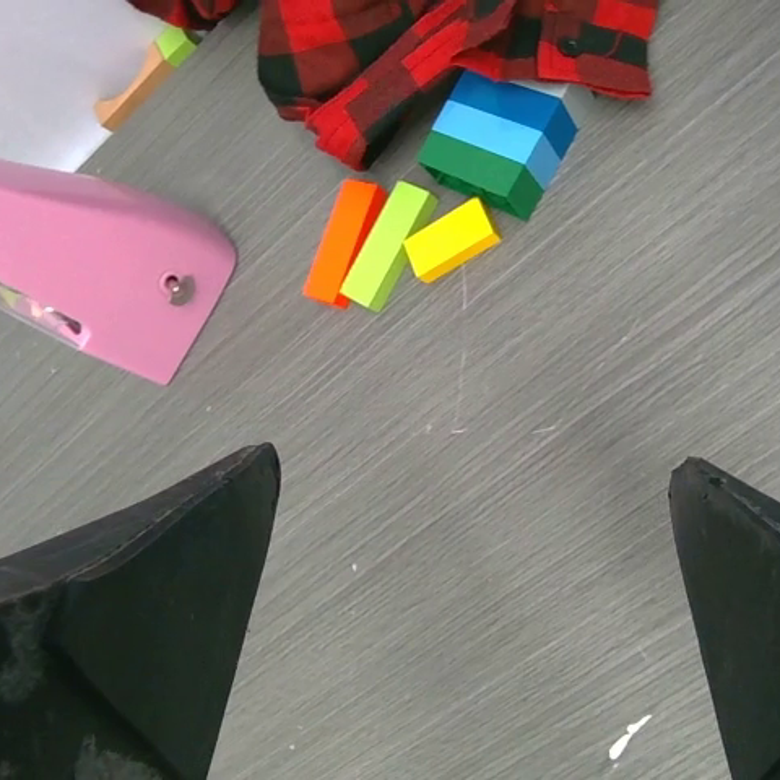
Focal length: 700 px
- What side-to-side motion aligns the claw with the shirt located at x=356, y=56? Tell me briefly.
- 2.8 inches left, more or less.
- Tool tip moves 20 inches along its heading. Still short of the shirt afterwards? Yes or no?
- no
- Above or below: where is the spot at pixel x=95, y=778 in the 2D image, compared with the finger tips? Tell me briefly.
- In the 2D image, the spot at pixel x=95, y=778 is below the finger tips.
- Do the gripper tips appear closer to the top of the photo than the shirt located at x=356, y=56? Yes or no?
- No.
